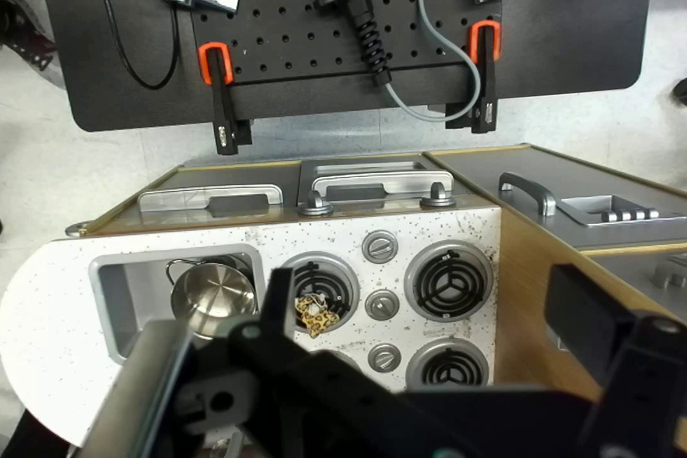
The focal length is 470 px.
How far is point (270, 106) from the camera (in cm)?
48.9
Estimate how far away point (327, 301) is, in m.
0.701
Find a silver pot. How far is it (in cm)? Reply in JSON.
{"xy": [214, 291], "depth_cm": 71.8}
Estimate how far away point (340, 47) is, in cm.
47.3
